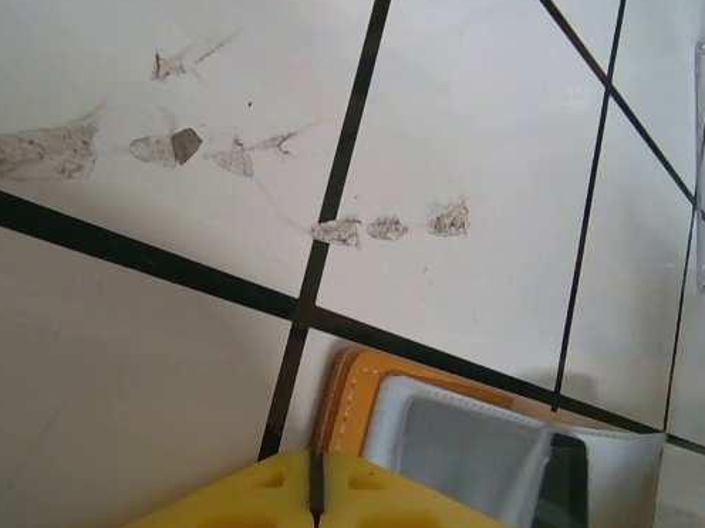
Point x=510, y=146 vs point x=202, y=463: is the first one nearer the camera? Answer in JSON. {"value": false}
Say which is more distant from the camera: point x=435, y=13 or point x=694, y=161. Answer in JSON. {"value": "point x=694, y=161"}
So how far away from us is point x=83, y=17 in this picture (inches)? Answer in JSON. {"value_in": 2.7}
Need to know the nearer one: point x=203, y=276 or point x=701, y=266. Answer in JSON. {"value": "point x=203, y=276"}
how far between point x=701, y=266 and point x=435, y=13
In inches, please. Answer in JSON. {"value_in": 7.9}
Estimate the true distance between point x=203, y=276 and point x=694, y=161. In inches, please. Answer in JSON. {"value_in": 9.5}
